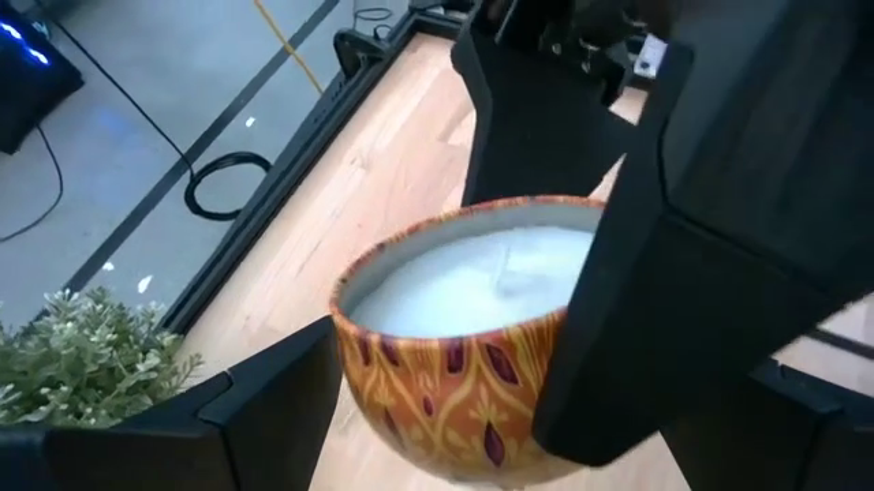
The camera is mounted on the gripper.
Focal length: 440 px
the candle at pixel (493,278) separation from fingertips:
2.2 cm
